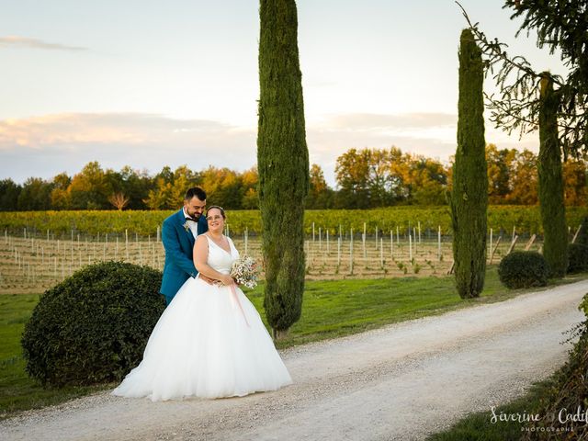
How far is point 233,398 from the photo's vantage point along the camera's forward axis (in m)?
6.10

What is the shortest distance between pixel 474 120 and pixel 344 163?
5424 cm

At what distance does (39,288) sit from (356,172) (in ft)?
161

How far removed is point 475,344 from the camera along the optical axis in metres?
8.91

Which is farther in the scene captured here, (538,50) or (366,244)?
(366,244)

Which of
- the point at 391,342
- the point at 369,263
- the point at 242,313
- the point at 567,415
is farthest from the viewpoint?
the point at 369,263

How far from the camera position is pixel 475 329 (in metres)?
10.2

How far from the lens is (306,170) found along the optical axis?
10617 mm

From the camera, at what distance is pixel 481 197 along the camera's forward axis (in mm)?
16141

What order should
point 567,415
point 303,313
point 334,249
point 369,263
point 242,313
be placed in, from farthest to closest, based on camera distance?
point 334,249, point 369,263, point 303,313, point 242,313, point 567,415

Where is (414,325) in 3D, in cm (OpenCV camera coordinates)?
(200, 174, 1071)

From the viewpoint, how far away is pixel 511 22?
6.41 metres

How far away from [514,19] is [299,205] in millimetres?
5151

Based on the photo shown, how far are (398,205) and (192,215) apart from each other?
59375 millimetres

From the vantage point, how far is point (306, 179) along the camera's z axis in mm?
10648

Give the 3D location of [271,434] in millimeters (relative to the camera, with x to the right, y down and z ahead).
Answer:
(-175, 1657, 5016)

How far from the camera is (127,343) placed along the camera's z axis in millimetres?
7234

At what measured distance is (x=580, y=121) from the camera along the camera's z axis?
6.00m

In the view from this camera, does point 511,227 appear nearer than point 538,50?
No

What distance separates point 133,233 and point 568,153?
51.4 metres

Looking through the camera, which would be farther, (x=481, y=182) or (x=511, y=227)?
(x=511, y=227)

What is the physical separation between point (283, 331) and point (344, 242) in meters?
33.2

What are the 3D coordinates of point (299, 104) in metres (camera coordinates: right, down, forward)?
(0.08, -1.93, 10.71)
